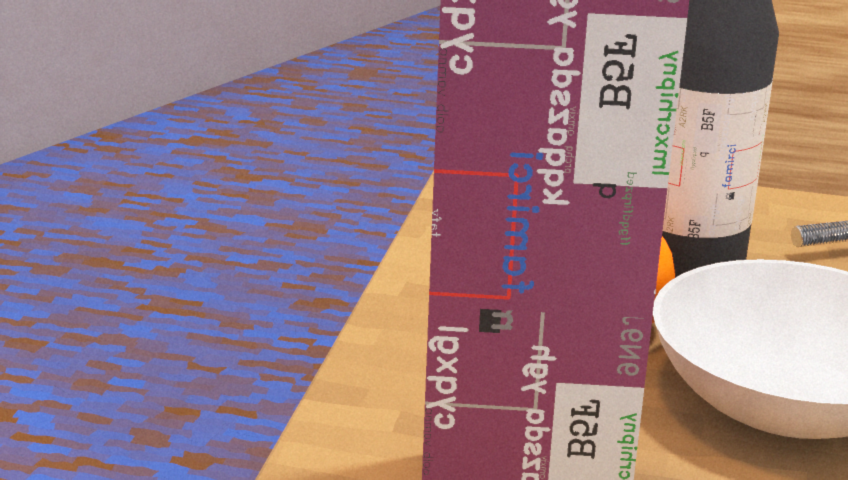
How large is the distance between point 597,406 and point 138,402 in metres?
1.854

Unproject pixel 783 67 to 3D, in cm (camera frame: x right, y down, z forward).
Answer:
(25.1, -12.0, 99.9)

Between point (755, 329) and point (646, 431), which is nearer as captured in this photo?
point (646, 431)

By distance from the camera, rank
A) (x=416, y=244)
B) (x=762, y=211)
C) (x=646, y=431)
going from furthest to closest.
(x=762, y=211) → (x=416, y=244) → (x=646, y=431)

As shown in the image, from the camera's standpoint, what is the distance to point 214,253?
108.54 inches

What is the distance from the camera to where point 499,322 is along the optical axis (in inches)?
19.16

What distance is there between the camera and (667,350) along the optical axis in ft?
2.026

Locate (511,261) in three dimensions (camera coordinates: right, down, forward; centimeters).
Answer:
(2.9, 0.7, 47.6)

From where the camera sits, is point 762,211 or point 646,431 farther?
point 762,211

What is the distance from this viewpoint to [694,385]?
610 millimetres

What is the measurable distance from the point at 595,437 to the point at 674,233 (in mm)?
226

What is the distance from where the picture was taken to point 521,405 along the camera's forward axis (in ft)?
1.641

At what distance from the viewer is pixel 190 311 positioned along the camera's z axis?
8.349 feet

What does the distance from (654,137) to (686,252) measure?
0.265m

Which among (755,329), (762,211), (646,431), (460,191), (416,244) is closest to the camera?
(460,191)

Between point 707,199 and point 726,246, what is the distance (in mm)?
30

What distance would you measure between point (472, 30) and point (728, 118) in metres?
0.269

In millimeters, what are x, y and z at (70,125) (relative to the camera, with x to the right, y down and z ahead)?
(-803, -260, 3249)

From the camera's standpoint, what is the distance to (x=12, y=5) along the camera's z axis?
9.912 ft

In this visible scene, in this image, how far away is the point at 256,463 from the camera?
2.129 meters

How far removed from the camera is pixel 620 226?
1.537 feet

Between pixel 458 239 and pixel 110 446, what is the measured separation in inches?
69.99

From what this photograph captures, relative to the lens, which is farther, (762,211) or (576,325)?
(762,211)
